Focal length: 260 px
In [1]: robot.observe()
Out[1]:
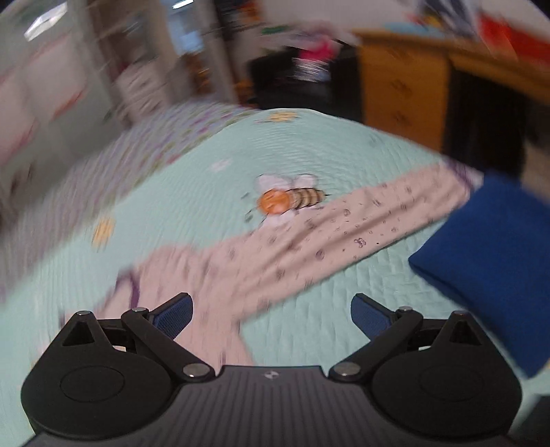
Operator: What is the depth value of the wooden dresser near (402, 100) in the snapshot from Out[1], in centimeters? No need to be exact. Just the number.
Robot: 88
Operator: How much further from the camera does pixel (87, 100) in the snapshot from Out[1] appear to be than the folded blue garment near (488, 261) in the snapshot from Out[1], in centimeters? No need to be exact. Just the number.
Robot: 121
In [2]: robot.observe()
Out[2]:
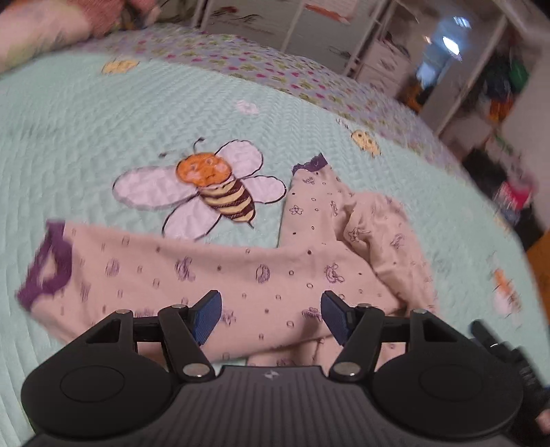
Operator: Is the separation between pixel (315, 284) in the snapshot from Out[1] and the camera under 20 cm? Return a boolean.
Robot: false
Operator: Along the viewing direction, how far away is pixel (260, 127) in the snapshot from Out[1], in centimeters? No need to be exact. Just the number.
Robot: 65
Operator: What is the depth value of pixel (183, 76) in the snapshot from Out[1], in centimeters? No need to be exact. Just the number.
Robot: 351
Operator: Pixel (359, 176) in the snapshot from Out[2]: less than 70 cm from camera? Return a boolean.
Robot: true
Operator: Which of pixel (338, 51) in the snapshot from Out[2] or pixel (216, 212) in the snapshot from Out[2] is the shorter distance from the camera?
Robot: pixel (216, 212) in the snapshot from Out[2]
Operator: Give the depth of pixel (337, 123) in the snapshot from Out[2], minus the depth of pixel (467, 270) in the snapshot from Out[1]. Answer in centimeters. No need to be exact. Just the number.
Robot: 30
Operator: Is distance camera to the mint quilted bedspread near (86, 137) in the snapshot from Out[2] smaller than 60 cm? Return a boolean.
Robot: true
